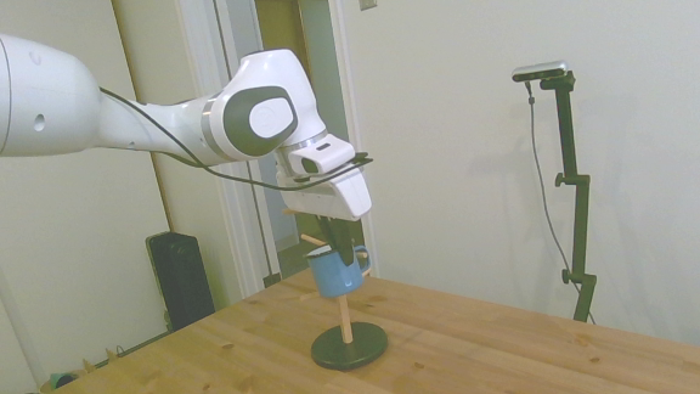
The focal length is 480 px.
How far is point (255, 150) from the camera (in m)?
0.61
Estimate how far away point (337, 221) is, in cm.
75.7
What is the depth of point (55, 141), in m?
0.45
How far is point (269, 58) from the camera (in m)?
0.64
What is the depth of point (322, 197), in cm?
72.1
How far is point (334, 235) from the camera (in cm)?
76.7
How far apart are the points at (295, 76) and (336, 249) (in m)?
0.28
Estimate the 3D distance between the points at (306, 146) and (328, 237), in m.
0.17
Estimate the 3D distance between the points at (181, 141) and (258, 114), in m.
0.13
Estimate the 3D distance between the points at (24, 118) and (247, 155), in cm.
23.9
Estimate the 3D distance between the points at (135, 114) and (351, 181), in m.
0.29
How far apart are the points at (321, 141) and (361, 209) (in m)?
0.12
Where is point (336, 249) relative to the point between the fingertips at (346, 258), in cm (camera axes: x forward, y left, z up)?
-1.4, 1.7, 1.5
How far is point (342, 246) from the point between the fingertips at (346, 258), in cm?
3.4
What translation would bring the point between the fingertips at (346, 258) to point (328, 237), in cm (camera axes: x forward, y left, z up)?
-1.6, 2.8, 3.5
